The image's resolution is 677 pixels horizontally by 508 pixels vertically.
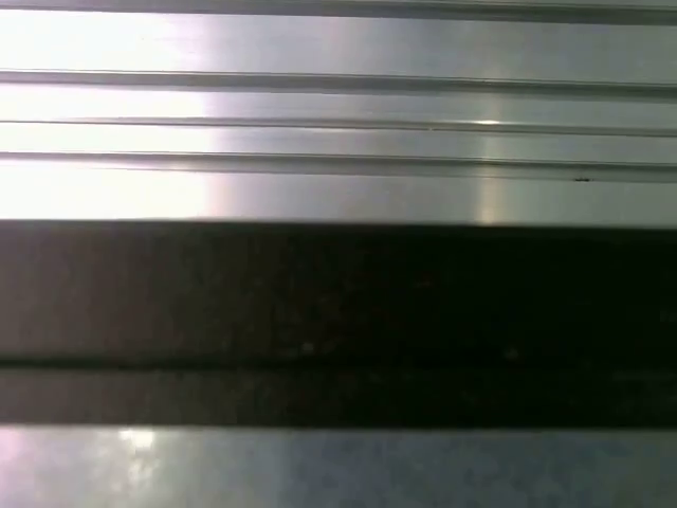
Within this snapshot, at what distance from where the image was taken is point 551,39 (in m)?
0.205

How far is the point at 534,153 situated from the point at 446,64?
61 millimetres

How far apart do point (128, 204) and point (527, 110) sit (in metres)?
0.198

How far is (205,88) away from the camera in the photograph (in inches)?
7.97

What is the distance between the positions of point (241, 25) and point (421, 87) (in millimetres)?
93

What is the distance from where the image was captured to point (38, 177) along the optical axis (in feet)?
0.656

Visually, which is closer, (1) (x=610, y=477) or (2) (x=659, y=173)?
(1) (x=610, y=477)

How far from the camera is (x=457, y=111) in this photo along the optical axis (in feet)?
0.665

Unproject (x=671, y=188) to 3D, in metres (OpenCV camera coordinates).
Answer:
(0.163, -0.034, 0.202)

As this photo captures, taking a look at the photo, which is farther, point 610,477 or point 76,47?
point 76,47

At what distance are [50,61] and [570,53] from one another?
255 millimetres

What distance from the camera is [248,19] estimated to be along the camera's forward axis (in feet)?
0.670

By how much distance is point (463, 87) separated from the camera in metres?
0.203

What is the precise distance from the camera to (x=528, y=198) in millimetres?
201

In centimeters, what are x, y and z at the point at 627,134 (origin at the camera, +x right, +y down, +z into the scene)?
(14.3, -6.1, 20.4)

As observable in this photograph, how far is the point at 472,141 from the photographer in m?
0.203

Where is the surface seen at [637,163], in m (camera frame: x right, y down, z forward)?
(0.147, -0.046, 0.203)

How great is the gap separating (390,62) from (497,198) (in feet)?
0.274

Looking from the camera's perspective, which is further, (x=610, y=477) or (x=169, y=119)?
(x=169, y=119)

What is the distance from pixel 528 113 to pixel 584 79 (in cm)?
3.3

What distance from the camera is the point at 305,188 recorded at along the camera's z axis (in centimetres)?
20.2
